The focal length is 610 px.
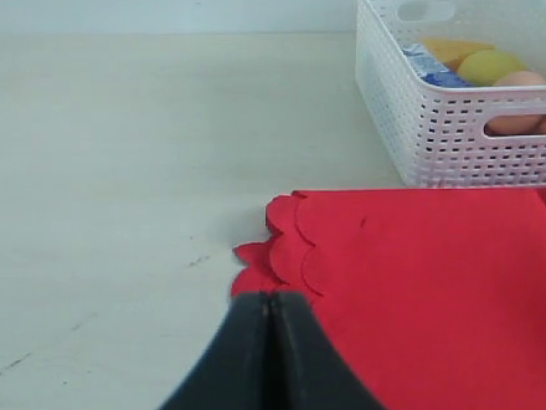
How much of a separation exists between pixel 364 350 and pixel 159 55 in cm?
40.0

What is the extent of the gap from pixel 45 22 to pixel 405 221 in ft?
1.484

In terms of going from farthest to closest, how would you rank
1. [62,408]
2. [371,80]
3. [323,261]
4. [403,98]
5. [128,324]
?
[371,80]
[403,98]
[323,261]
[128,324]
[62,408]

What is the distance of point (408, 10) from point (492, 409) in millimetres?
378

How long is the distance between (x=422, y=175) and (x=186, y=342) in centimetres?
19.8

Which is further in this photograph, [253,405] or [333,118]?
[333,118]

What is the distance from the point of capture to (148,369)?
1.038ft

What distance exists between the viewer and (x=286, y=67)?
59.0cm

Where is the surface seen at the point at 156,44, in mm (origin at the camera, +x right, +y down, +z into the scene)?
(-121, -167, 628)

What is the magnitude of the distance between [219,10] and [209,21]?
0.017 m

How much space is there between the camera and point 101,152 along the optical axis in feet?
1.544

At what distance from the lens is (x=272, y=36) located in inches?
25.53

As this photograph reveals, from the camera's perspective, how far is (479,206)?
406 millimetres

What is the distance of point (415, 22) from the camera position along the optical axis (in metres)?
0.562

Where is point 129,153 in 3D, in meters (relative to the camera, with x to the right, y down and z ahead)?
(-0.111, -0.040, 0.470)

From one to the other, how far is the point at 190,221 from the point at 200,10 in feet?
1.039

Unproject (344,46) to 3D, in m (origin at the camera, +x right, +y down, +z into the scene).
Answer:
(0.074, -0.165, 0.631)

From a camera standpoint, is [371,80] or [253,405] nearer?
[253,405]

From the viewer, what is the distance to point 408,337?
329mm

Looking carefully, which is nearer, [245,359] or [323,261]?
[245,359]

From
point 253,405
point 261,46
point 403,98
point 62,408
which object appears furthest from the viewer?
point 261,46

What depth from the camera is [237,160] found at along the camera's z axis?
1.522 feet

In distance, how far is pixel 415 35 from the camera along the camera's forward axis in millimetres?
569
